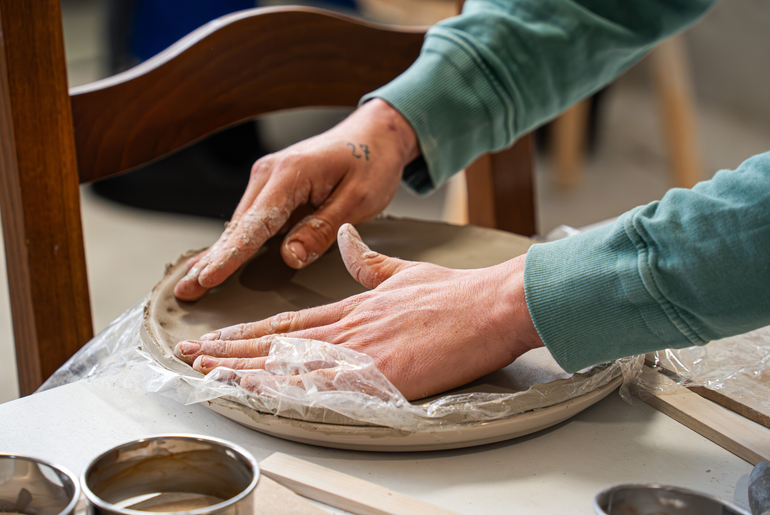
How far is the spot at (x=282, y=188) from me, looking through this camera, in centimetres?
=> approximately 47.8 centimetres
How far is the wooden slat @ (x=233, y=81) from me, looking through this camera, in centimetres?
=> approximately 58.4 centimetres
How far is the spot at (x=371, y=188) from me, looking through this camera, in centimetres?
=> approximately 51.6 centimetres
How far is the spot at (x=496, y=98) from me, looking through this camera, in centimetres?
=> approximately 56.1 centimetres
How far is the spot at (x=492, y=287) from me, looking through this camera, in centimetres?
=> approximately 38.2 centimetres
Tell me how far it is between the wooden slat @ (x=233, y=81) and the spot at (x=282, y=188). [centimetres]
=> approximately 14.4 centimetres
